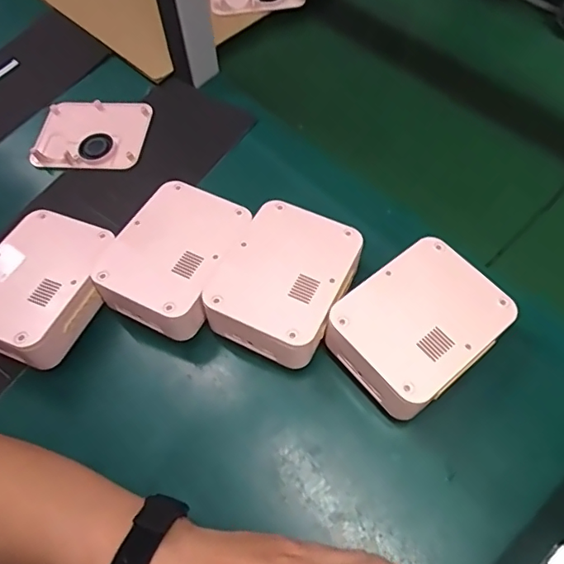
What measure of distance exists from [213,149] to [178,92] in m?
0.10

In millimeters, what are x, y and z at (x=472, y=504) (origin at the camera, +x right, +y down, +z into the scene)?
(140, 162, 383)

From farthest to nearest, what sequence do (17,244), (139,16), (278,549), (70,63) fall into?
(139,16) > (70,63) > (17,244) > (278,549)

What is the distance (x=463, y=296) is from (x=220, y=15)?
0.48m

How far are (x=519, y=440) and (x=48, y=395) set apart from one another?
0.39 m

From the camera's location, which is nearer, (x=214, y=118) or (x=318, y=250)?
(x=318, y=250)

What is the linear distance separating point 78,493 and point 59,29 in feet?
1.89

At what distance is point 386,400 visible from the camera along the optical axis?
0.39 meters

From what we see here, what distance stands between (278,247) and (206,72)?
282mm

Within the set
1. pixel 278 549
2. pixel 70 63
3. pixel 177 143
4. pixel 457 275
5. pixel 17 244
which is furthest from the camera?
pixel 70 63

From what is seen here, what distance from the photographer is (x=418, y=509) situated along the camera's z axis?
1.267 ft

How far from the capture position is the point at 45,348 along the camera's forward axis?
0.41 m

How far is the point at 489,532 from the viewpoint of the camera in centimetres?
37.3

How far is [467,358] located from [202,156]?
1.115ft

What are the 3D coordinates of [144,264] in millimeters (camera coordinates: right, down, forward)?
(-117, -15, 433)

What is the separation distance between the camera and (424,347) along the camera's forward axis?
1.262ft

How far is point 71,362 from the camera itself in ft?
1.46

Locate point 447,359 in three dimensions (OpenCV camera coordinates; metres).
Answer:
(0.122, 0.057, 0.380)

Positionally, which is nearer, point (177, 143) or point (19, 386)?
point (19, 386)

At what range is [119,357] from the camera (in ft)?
1.50

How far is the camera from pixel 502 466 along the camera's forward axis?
39.2 centimetres

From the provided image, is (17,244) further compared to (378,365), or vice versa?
(17,244)

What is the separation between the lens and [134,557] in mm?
300
